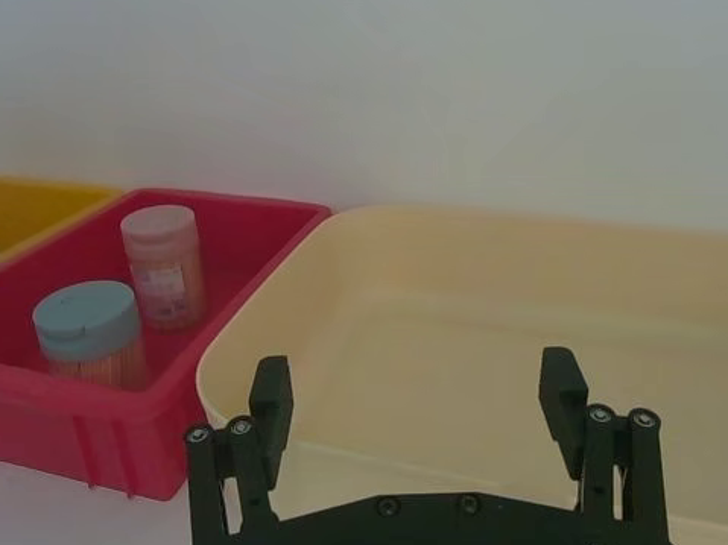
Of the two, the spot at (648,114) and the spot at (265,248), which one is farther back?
The spot at (265,248).
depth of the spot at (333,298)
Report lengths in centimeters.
44.4 cm.
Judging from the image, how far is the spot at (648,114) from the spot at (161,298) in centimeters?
35.1 cm.
